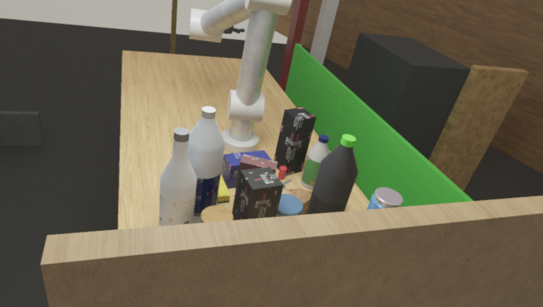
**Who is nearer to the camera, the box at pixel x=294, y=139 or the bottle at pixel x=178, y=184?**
The bottle.

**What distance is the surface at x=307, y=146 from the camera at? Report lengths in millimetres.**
Roughly 1201 mm.

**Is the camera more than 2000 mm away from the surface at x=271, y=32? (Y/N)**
N.

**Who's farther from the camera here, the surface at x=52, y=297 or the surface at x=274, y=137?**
The surface at x=274, y=137.

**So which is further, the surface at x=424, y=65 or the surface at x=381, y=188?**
The surface at x=424, y=65.

